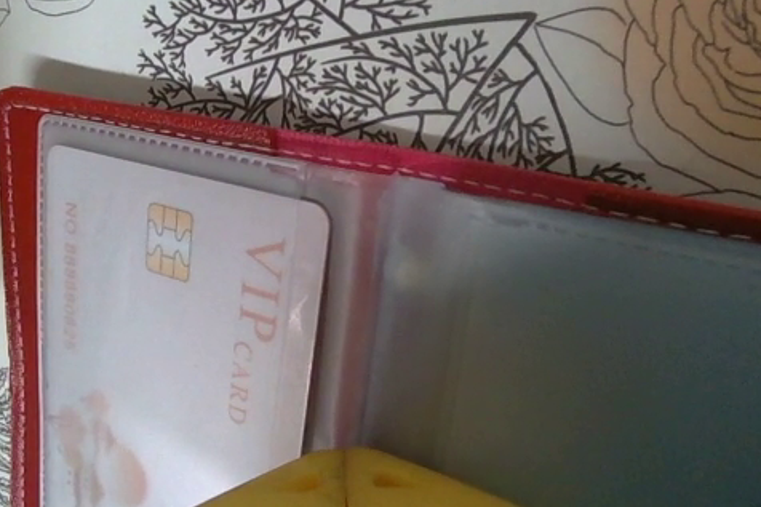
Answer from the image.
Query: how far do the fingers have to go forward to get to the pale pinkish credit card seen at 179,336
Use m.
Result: 0.020 m.
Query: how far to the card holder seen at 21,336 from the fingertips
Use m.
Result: Estimated at 0.075 m.
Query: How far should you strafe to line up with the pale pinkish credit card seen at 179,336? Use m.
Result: 0.028 m left or so.
